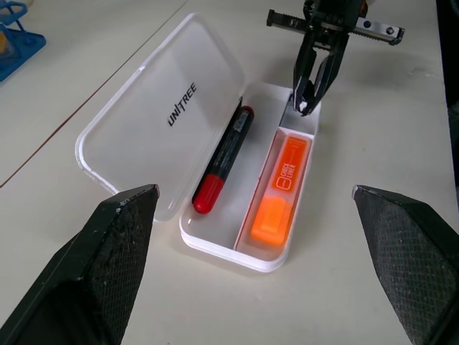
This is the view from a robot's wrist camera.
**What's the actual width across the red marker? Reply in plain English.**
The red marker: about 1.9 cm.

